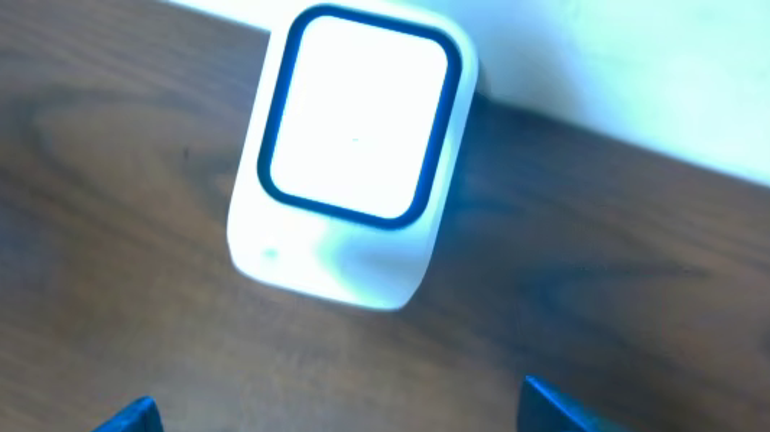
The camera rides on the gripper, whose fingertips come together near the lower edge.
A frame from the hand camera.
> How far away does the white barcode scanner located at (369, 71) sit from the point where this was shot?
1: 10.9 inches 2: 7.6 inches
2
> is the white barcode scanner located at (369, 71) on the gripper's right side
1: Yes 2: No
1
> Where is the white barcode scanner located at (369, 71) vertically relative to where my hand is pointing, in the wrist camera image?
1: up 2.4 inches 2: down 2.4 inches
1
